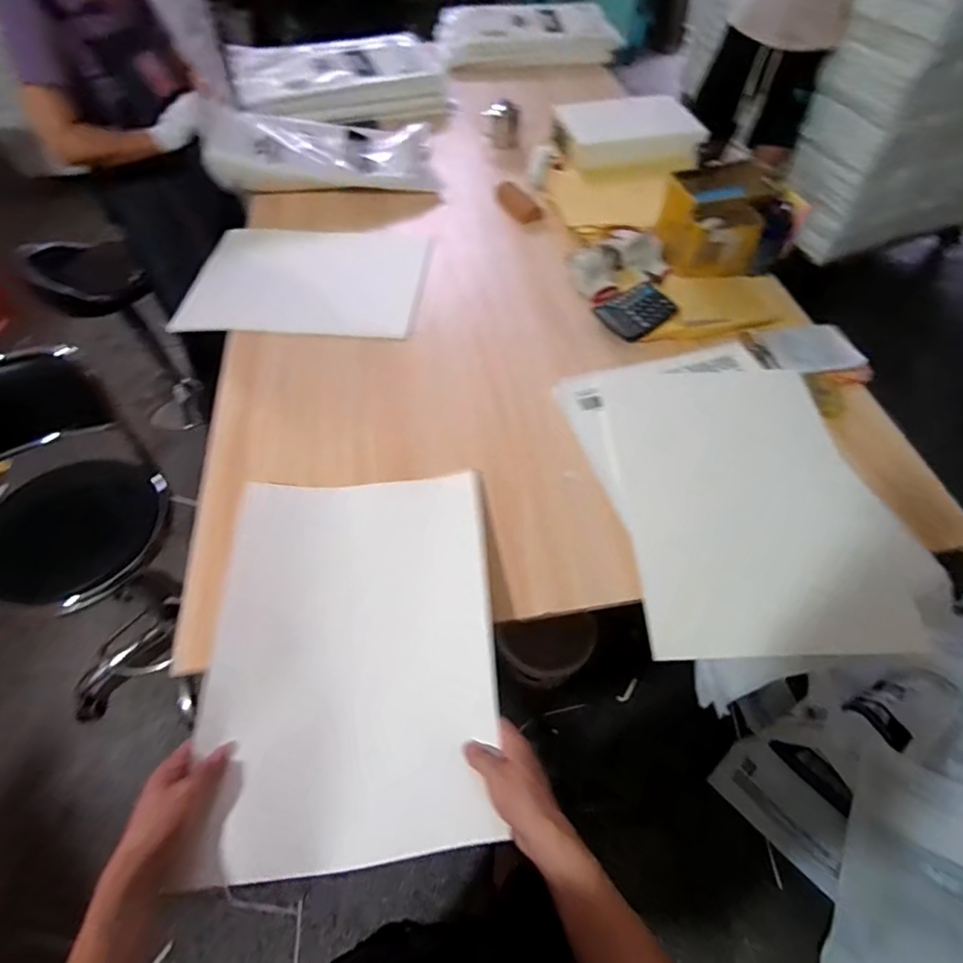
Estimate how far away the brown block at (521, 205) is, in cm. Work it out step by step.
Edges: (498, 184), (538, 221)
Physical size ~ 13.9 cm
Apparent size = sqrt((538 - 498)**2 + (221 - 184)**2) = 54 px
Focal length ~ 530 px
Distance from the camera = focal length * physical size / apparent size = 530 * 13.9 / 54 = 136.4 cm
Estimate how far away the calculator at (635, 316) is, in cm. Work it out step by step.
Edges: (607, 329), (663, 293)
Physical size ~ 13.7 cm
Apparent size = sqrt((663 - 607)**2 + (329 - 293)**2) = 67 px
Distance from the camera = focal length * physical size / apparent size = 530 * 13.7 / 67 = 108.4 cm
